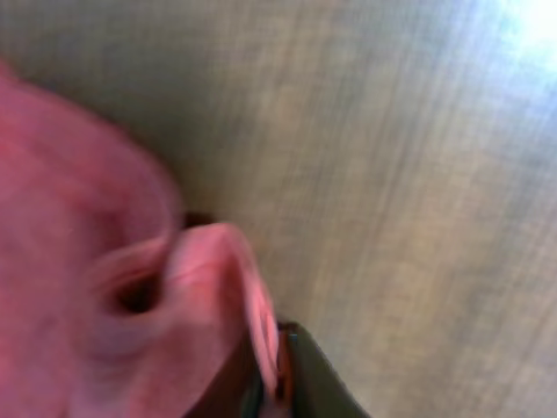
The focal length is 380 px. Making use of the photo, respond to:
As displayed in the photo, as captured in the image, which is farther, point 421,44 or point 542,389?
point 542,389

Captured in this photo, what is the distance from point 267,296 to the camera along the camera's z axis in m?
0.09

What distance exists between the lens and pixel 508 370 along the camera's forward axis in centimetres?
9.0

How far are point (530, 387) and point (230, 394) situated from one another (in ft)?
0.25

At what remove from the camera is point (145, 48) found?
0.247 ft

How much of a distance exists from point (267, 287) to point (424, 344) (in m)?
0.04

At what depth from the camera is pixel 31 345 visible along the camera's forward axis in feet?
0.35

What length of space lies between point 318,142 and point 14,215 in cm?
7.7

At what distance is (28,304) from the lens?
10.1cm

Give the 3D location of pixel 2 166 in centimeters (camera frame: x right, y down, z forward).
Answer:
(-6.5, -1.0, 8.8)

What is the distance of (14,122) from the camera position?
83 millimetres

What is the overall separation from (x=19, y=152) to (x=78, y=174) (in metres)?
0.01

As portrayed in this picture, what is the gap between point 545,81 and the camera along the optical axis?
6.9 cm

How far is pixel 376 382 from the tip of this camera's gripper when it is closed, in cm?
2.8

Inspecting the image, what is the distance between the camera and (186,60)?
0.07 metres

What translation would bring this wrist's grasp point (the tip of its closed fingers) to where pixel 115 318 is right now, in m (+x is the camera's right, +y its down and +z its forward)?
(-0.041, -0.006, 0.002)

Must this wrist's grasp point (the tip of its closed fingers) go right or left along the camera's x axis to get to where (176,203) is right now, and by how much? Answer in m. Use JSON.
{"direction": "left", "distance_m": 0.022}

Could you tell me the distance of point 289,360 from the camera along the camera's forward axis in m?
0.08

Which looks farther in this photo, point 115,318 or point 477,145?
point 115,318

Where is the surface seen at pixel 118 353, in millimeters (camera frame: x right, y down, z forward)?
(-43, 39, 101)

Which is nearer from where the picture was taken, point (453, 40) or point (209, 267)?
point (453, 40)

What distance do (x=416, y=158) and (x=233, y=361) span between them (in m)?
0.05

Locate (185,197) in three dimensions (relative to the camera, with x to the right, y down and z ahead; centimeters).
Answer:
(-2.1, -0.3, 8.5)

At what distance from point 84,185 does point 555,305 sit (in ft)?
0.36
